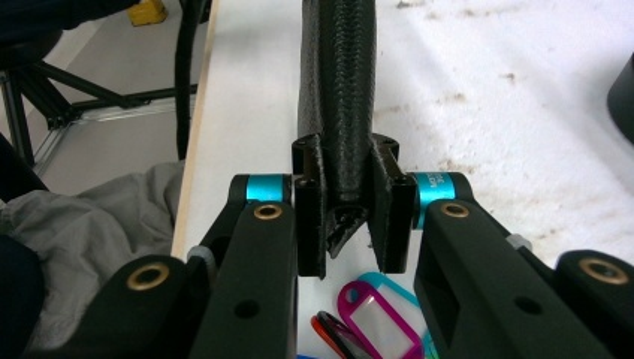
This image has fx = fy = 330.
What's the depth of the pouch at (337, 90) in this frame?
11.1 centimeters
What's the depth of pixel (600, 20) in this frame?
30.4 centimeters
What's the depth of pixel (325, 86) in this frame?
11.5 centimeters
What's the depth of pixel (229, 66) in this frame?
33.0 centimeters
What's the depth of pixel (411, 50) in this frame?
30.8 centimeters
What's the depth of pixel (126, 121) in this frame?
155.0 centimeters
